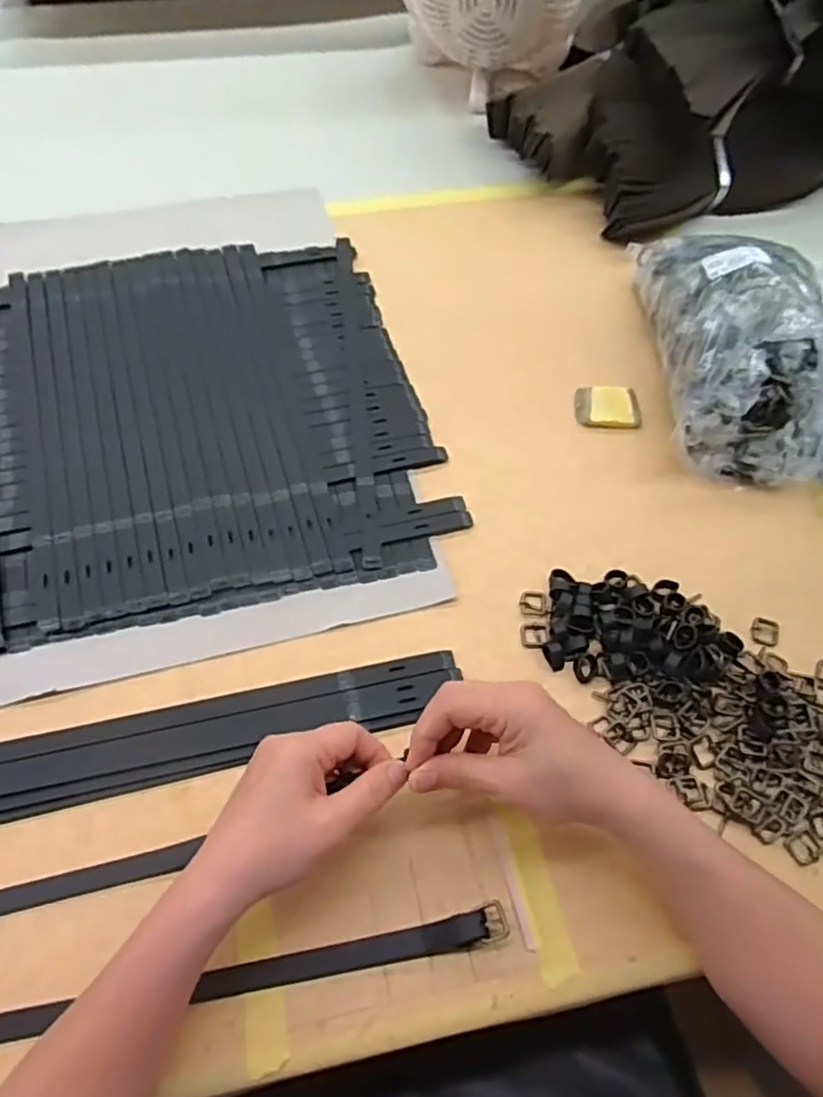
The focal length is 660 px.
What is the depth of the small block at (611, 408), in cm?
60.8
